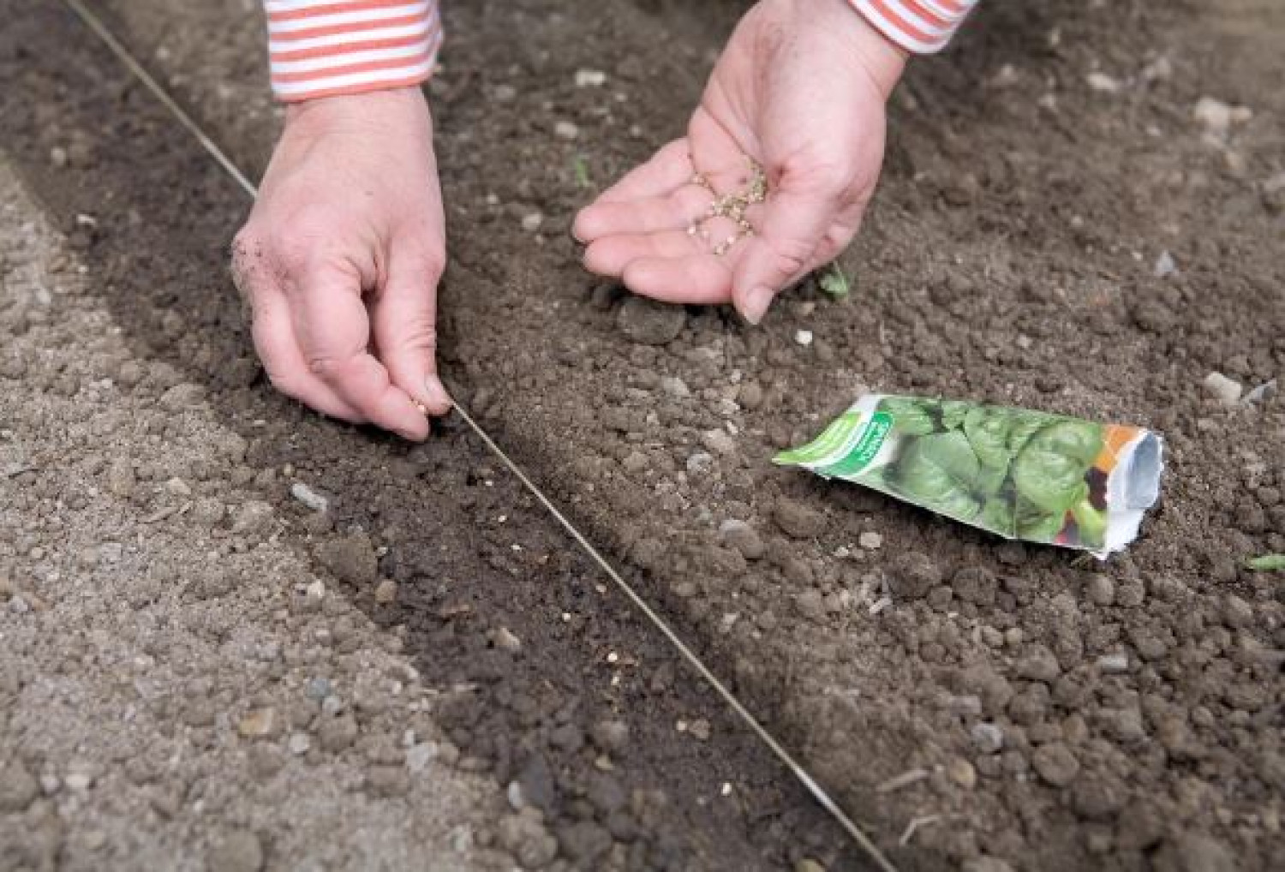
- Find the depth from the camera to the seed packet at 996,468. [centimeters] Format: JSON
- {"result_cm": 75.7}
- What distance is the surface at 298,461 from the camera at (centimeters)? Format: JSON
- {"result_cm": 78.5}
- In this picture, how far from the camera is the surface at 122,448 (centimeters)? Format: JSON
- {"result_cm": 78.6}
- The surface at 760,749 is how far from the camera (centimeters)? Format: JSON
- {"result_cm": 71.8}
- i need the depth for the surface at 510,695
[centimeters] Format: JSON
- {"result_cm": 71.6}
